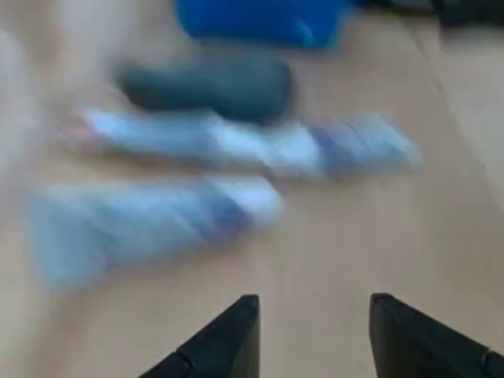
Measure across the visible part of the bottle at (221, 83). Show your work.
Real size ≈ 10.9 cm
Opposite edges: (115, 77), (295, 88)
Size in pixels = √((295 − 115)² + (88 − 77)²) = 180 px
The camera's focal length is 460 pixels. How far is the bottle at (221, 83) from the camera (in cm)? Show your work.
Depth = focal length × real size ÷ size in pixels = 460 × 10.9 ÷ 180 = 27.9 cm
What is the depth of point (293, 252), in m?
0.201
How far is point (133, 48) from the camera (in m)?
0.351
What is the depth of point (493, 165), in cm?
28.2
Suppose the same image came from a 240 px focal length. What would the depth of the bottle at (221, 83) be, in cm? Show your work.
Depth = focal length × real size ÷ size in pixels = 240 × 10.9 ÷ 180 = 14.5 cm
